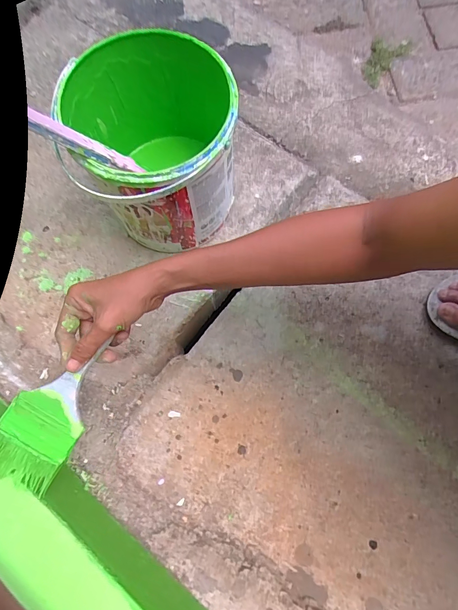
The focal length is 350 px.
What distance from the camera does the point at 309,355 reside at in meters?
0.46

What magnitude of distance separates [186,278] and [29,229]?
332 millimetres

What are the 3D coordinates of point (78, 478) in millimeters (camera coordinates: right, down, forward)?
(-176, 203, 416)

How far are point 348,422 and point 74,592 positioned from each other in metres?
0.33

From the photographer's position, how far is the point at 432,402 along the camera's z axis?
1.448ft

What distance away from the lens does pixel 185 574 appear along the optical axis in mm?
381

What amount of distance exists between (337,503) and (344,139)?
54.3cm

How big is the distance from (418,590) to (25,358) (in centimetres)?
54.5

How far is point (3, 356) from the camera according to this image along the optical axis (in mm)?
482

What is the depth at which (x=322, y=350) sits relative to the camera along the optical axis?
1.518ft

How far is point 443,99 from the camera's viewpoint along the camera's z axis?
67.7 centimetres

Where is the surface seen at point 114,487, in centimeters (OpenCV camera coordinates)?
(-13.5, 21.5, 41.7)

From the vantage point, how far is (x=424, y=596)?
15.14 inches

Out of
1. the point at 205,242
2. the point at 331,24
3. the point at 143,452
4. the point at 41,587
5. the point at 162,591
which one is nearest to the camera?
the point at 41,587

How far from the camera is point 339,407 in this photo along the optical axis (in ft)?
1.45

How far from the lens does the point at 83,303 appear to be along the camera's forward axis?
34.8 centimetres

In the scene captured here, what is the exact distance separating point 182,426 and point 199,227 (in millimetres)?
255

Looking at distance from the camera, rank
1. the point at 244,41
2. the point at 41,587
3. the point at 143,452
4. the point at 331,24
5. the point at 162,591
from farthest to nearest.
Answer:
the point at 331,24, the point at 244,41, the point at 143,452, the point at 162,591, the point at 41,587

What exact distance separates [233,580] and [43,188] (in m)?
0.59

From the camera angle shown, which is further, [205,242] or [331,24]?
[331,24]

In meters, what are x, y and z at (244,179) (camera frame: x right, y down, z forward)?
(0.024, -0.195, 0.549)

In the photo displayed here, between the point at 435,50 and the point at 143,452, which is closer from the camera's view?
the point at 143,452

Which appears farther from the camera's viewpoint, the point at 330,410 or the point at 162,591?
the point at 330,410
